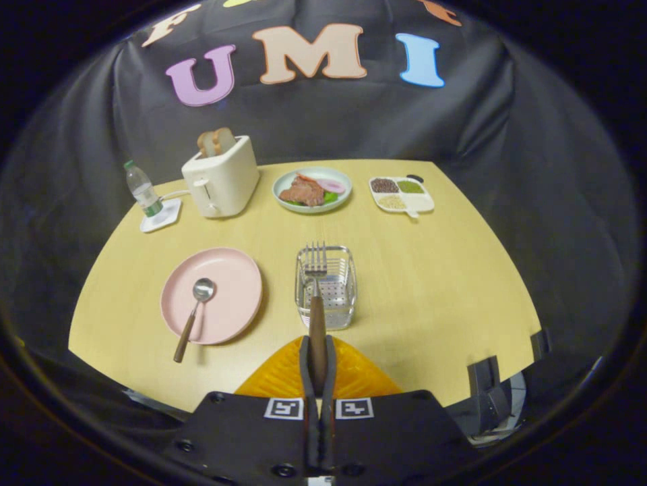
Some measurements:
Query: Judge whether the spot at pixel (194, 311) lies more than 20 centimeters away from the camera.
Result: yes
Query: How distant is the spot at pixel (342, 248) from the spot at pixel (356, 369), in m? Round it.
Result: 0.21 meters
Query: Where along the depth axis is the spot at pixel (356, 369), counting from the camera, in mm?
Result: 94 millimeters
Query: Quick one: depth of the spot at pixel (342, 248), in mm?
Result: 292 millimeters
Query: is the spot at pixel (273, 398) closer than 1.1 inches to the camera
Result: no
